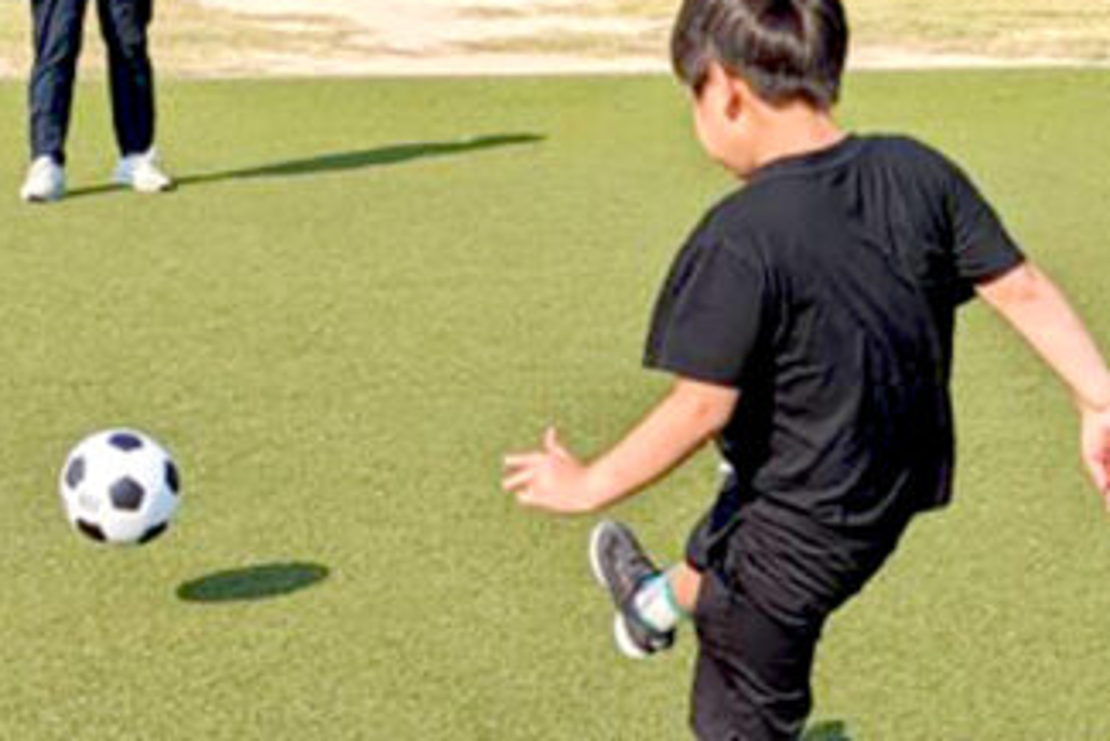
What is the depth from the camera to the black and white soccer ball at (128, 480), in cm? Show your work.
Edge pixels: (58, 487), (183, 487)
Real size across the view ≈ 27.0 cm
Size in the image = 183 - 58 = 125 px
Focal length ≈ 2150 px
Distance from the camera = focal length × real size / size in the image = 2150 × 27.0 / 125 = 464.4 cm
